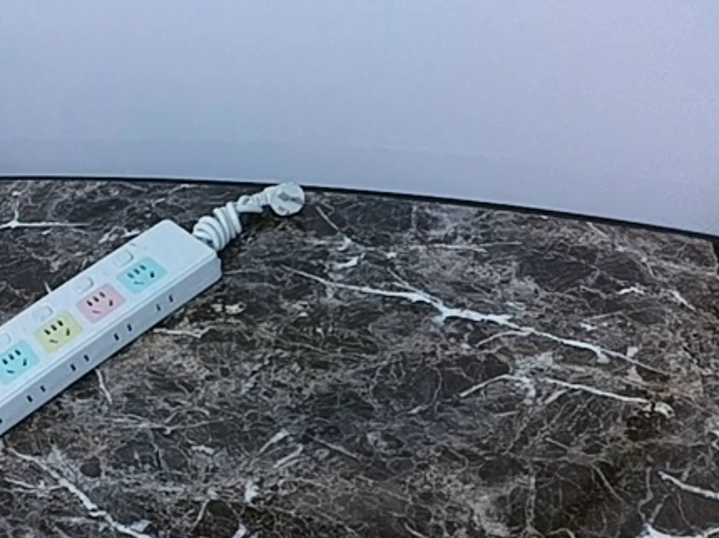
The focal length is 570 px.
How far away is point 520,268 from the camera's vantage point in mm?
495

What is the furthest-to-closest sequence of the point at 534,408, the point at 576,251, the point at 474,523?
1. the point at 576,251
2. the point at 534,408
3. the point at 474,523

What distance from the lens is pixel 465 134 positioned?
21.53 inches

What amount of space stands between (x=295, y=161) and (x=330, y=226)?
0.103 metres

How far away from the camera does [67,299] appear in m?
0.424

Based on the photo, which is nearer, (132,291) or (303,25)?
(132,291)

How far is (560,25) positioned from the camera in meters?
0.459

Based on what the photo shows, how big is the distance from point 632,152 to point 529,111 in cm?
11.6

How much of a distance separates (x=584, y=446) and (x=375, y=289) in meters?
0.209

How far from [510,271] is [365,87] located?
8.55 inches

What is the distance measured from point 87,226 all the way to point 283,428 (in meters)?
0.324

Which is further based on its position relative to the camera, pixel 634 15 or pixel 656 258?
pixel 656 258

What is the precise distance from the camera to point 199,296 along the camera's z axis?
46.9 centimetres

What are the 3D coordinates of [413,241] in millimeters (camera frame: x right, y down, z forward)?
(49, -25, 520)

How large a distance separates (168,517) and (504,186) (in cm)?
44.2

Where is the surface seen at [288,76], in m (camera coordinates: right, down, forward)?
(-0.065, -0.187, 0.532)

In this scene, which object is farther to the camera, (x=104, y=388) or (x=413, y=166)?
(x=413, y=166)

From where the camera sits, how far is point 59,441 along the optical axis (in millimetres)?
359

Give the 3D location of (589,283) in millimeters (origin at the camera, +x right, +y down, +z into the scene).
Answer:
(203, 10, 480)

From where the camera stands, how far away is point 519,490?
340 millimetres

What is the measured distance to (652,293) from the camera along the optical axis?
472 mm

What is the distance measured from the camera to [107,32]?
1.698ft

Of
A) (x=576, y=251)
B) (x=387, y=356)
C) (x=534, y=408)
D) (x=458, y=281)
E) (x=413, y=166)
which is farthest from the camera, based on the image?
(x=413, y=166)
